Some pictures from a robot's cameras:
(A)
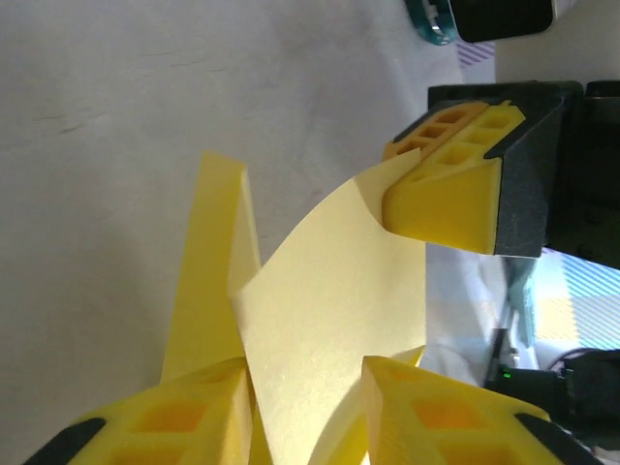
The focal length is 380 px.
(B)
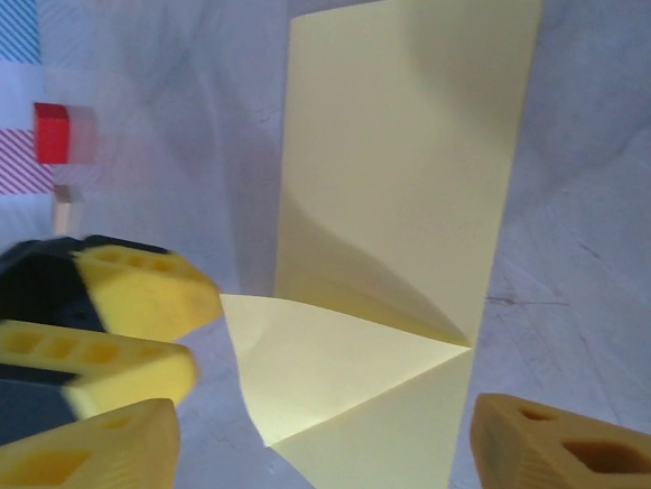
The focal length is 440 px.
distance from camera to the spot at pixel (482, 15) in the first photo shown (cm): 15.4
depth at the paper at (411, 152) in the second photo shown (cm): 13.5
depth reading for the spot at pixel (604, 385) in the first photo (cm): 37.4
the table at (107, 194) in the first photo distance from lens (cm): 12.0
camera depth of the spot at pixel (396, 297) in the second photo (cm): 14.5
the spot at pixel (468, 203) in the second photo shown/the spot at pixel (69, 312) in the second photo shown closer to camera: spot at pixel (468, 203) in the second photo shown
